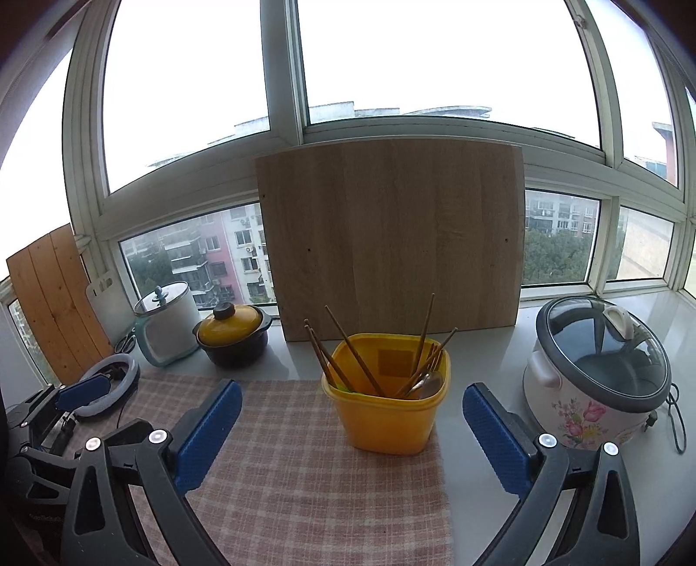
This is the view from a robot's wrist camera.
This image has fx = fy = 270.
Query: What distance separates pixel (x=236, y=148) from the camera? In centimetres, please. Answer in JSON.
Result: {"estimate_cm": 47.0}
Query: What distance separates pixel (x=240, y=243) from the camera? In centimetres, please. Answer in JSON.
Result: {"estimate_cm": 64.7}
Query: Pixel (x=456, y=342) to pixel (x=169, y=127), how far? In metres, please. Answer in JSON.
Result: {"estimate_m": 0.883}
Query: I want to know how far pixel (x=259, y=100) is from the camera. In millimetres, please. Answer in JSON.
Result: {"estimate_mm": 447}
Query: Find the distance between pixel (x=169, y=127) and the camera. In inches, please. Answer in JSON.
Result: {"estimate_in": 18.2}
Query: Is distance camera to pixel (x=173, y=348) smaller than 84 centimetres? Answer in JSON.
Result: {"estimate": true}
